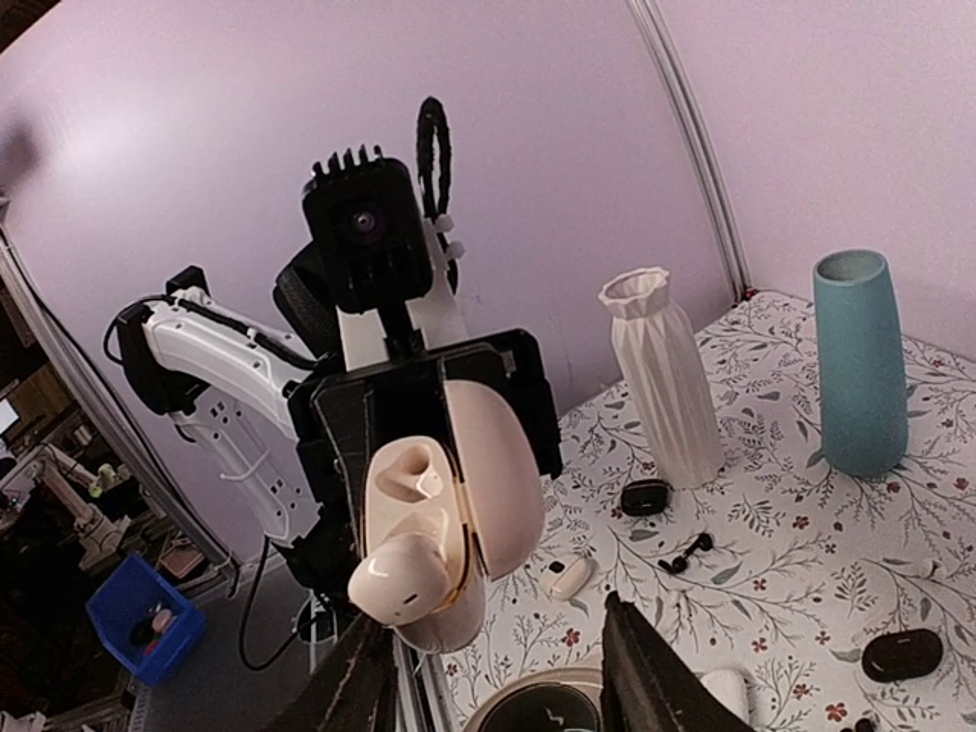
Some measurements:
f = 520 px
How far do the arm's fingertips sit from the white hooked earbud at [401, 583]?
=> I'd put it at 0.03 m.
